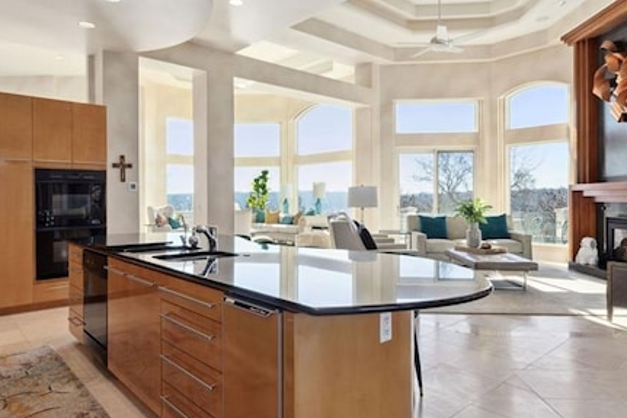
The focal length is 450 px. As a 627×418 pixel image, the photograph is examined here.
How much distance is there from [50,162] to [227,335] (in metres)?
4.00

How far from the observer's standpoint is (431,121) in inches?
362

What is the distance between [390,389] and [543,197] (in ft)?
25.8

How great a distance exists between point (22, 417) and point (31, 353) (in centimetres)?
112

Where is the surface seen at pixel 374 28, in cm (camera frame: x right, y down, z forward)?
(104, -311, 778)

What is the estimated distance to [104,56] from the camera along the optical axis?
17.2 ft

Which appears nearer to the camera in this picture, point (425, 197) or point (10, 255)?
point (10, 255)

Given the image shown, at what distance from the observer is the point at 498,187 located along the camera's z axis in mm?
8880

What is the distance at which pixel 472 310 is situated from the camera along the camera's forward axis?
462 cm

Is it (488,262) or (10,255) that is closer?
(10,255)

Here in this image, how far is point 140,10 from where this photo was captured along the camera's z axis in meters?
4.00

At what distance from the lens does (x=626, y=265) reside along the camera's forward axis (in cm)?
428

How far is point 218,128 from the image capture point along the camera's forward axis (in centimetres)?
650

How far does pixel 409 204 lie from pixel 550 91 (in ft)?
10.7

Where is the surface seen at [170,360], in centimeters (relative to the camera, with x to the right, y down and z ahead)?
(-66, 69, 207)

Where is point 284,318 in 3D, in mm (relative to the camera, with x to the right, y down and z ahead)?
(-95, 350, 1458)

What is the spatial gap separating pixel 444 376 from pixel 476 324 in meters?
1.34

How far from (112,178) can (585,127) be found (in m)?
6.98

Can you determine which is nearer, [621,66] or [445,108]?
[621,66]

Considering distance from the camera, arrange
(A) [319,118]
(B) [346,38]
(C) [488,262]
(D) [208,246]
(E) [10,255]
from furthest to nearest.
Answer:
1. (A) [319,118]
2. (B) [346,38]
3. (C) [488,262]
4. (E) [10,255]
5. (D) [208,246]

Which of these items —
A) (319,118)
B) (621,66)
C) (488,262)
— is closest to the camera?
(488,262)

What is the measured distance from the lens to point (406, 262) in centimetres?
229

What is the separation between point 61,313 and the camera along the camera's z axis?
4.54 m
